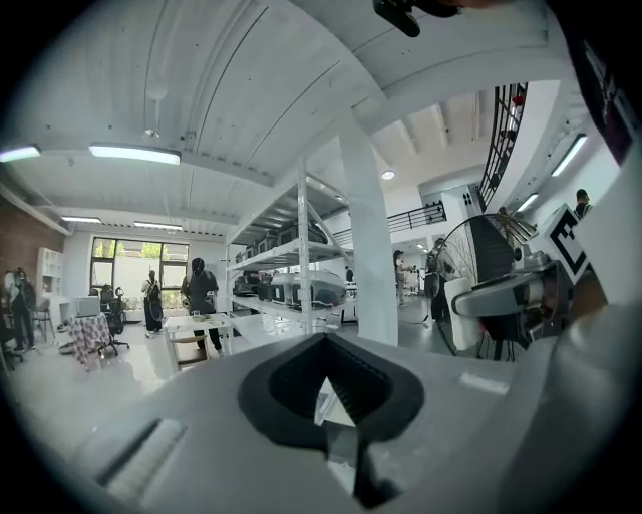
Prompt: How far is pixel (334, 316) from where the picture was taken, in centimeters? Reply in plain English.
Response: Measured from the camera, pixel (334, 316) is 339.6 cm away.

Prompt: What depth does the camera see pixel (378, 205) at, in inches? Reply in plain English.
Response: The distance between the lens and pixel (378, 205) is 41.3 in.

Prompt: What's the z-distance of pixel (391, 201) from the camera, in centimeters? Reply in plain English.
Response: The estimated depth of pixel (391, 201) from the camera is 620.7 cm.

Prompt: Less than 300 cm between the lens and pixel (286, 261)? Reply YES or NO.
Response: YES

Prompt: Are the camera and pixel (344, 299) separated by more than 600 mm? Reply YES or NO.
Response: YES

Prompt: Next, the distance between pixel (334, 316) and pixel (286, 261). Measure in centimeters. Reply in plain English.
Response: In the real scene, pixel (334, 316) and pixel (286, 261) are separated by 239.5 cm, point to point.

